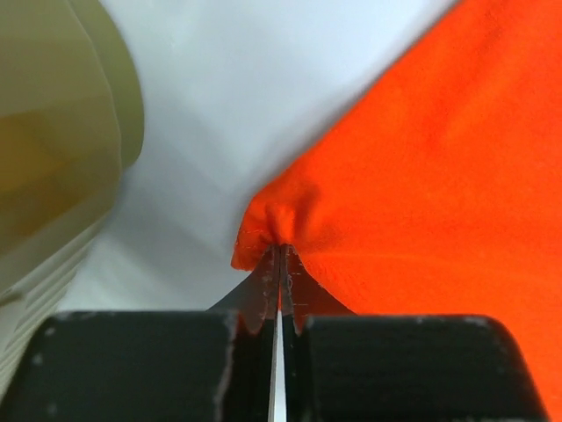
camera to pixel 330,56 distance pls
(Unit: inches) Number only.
4.7
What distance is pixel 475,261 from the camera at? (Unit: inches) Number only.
5.8
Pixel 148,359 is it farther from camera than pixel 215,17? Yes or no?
no
